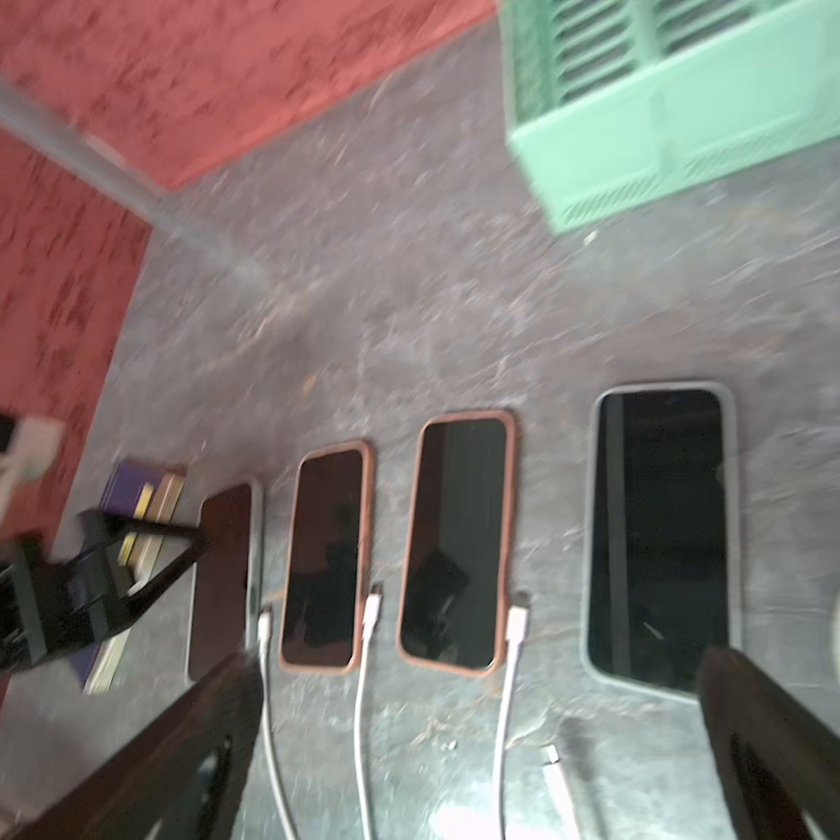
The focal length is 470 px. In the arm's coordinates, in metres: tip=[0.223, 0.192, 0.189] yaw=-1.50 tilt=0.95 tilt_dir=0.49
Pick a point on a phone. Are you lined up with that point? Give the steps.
Phone: pixel (451, 607)
Where the gripper would land if lowered straight down: (648, 642)
Offset right in the picture ≈ -0.116 m
Offset up in the picture ≈ 0.015 m
Picture right, in the arm's axes = (cos(yaw), sin(yaw)) = (cos(-1.50), sin(-1.50)) = (0.071, -0.997)
Picture up, in the arm's axes = (-sin(yaw), cos(yaw)) = (0.997, 0.071)
Move = offset right * picture right + offset up * picture up = -0.116 * (0.071, -0.997) + 0.015 * (0.997, 0.071) = (0.007, 0.117) m
Goal = tip + move = (0.223, 0.192) + (0.007, 0.117) = (0.230, 0.309) m
Length of the move = sqrt(0.007^2 + 0.117^2) = 0.117 m
Lined up (within 0.02 m)? 0.117 >= 0.02, so no
